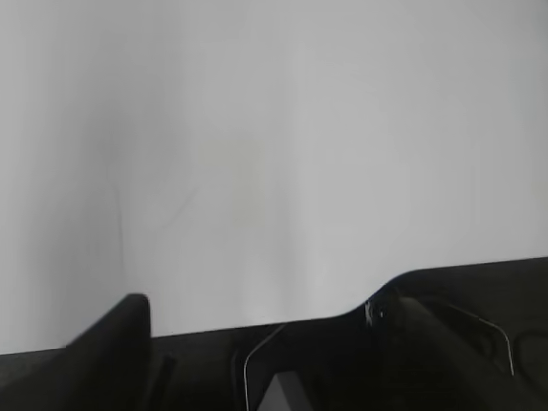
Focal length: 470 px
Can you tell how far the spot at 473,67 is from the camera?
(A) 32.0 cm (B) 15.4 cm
(A) 32.0 cm
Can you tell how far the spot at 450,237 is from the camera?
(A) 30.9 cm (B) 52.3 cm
(A) 30.9 cm
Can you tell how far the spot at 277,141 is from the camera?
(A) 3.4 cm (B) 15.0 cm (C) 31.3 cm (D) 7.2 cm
(C) 31.3 cm
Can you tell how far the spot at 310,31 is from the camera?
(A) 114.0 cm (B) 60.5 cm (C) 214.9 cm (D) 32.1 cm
(D) 32.1 cm
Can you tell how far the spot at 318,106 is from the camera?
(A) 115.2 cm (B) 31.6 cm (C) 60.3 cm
(B) 31.6 cm
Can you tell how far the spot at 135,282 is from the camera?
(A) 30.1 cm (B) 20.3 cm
(A) 30.1 cm
